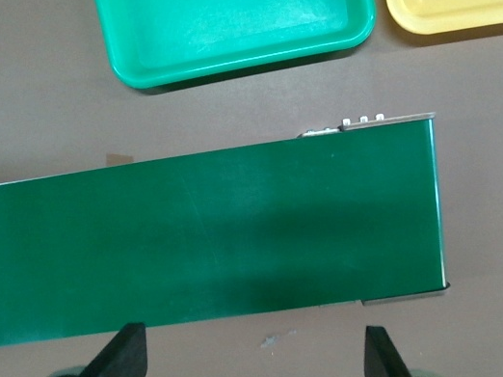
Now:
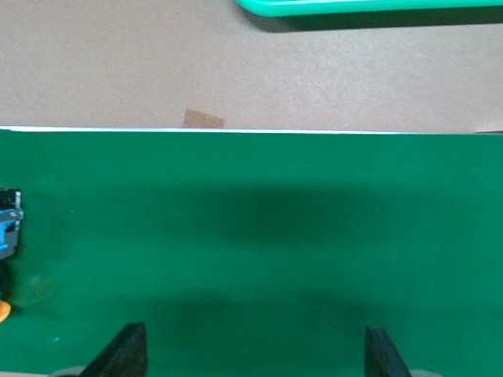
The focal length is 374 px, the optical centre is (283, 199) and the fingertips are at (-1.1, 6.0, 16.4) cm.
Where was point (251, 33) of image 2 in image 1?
[139, 97]
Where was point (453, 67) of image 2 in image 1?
[273, 99]
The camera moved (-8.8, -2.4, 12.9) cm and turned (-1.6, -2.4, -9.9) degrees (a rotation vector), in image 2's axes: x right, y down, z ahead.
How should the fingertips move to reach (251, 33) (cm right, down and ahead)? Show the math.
Same point in image 1: (139, 97)
Lens distortion: small
Corrected for the turn = (139, 97) rotated by (1.6, 2.4, 9.9) degrees = (176, 65)
Disparity in x = 176 - 251 = -75 px
Pixels from centre = 176 - 283 = -107 px
Depth = (focal length × move right - pixels from centre × move ahead) / disparity = (374 × (-8.8) - (-107) × 12.9) / (-75) = (-3291.2 - (-1380.3)) / (-75) = -1910.9 / (-75) = 25.5 cm
Right of the camera = (x - centre x) × depth / focal length = (251 - 283) × 25.5 / 374 = -2.2 cm
Down from the camera = (y - centre y) × depth / focal length = (33 - 199) × 25.5 / 374 = -11.3 cm
Offset = (right, down, depth) - fingertips = (-2.2, -11.3, 25.5) - (-1.1, 6.0, 16.4) = (-1.1, -17.3, 9.1) cm
If I closed now, would that point be between the fingertips? no
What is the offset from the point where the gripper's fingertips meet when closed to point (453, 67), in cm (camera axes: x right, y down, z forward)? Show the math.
Same point in image 1: (273, 99)
Lens distortion: small
Corrected for the turn = (273, 99) rotated by (1.6, 2.4, 9.9) degrees = (307, 89)
Disparity in x = 307 - 453 = -146 px
Pixels from centre = 307 - 283 = 24 px
Depth = (focal length × move right - pixels from centre × move ahead) / disparity = (374 × (-8.8) - 24 × 12.9) / (-146) = (-3291.2 - 309.6) / (-146) = -3600.8 / (-146) = 24.7 cm
Right of the camera = (x - centre x) × depth / focal length = (453 - 283) × 24.7 / 374 = 11.2 cm
Down from the camera = (y - centre y) × depth / focal length = (67 - 199) × 24.7 / 374 = -8.7 cm
Offset = (right, down, depth) - fingertips = (11.2, -8.7, 24.7) - (-1.1, 6.0, 16.4) = (12.3, -14.7, 8.3) cm
If I closed now, would that point be between the fingertips? no
